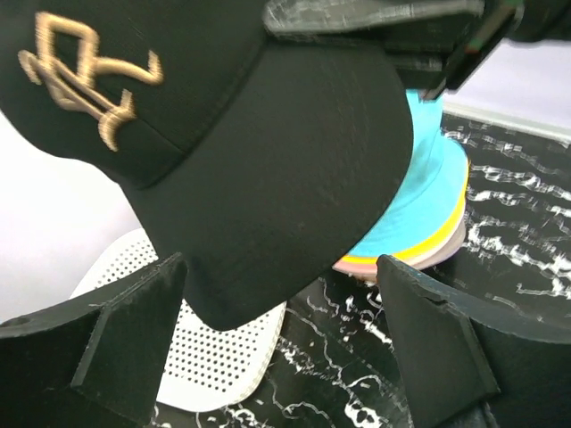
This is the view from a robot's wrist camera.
A stop to keep the gold emblem seen at column 72, row 89 from being shoved away by the gripper should go on which side of the gold emblem seen at column 72, row 89, right or left, in the camera's view?
left
If the gripper was sweeping leftward in the camera view to line up with the gold emblem seen at column 72, row 89 and stopped now, which describes its error, stopped short or overshot?
stopped short
